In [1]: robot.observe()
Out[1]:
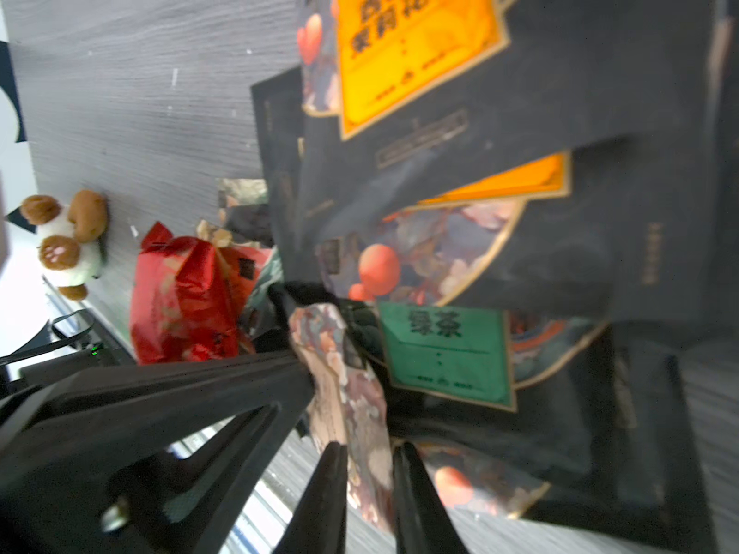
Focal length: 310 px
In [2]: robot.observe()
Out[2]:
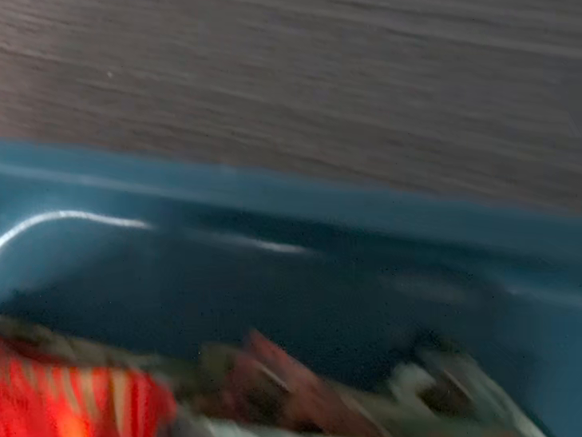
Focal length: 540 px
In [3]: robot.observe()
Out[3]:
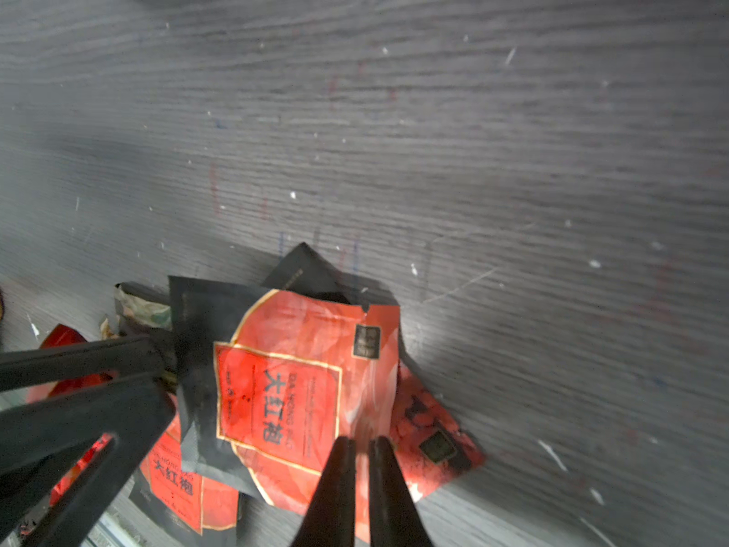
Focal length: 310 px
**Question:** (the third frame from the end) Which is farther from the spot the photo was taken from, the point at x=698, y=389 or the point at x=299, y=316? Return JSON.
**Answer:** {"value": "point at x=299, y=316"}

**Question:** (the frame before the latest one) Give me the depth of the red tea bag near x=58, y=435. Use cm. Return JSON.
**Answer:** {"value_cm": 12}

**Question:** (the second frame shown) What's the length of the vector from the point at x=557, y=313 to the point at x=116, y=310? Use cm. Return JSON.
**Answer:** {"value_cm": 11}

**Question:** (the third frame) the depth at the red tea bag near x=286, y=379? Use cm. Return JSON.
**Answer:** {"value_cm": 10}

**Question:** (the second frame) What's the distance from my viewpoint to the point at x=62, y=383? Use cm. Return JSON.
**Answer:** {"value_cm": 12}

